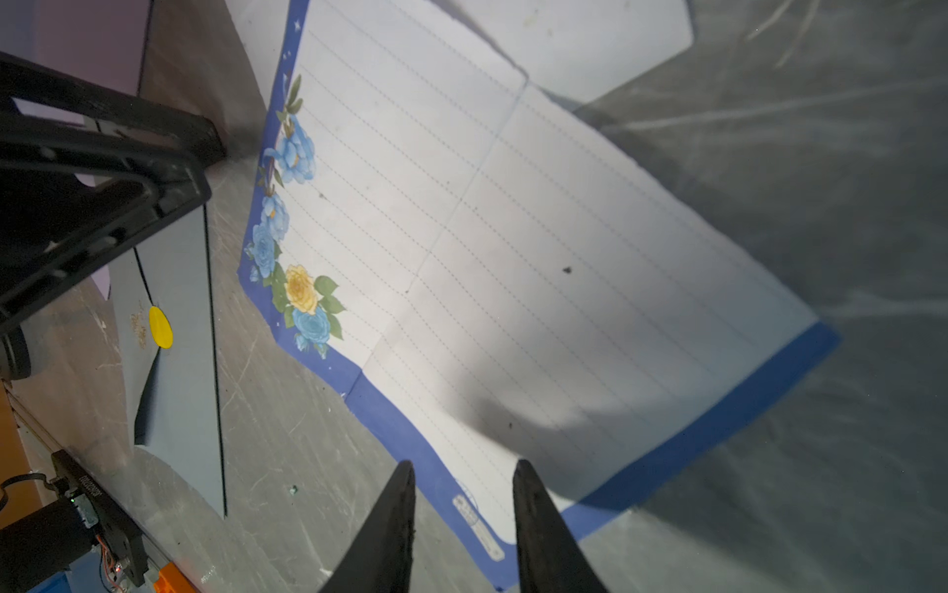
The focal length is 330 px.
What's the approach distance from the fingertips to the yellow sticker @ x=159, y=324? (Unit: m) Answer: 0.111 m in the pointing direction.
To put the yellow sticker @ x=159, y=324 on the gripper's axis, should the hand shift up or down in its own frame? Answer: Move the gripper down.
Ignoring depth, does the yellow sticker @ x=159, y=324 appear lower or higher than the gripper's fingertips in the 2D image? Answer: The yellow sticker @ x=159, y=324 is higher in the 2D image.
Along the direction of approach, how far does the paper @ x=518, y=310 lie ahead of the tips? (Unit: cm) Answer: Looks like 2.3 cm.
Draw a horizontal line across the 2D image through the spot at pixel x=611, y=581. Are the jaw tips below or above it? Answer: The jaw tips appear above the spot at pixel x=611, y=581 in the 2D image.
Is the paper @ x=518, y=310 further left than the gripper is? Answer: no
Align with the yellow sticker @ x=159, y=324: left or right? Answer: That's left.
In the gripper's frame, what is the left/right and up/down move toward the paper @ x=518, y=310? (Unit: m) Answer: Move 0.015 m to the right and 0.039 m up.
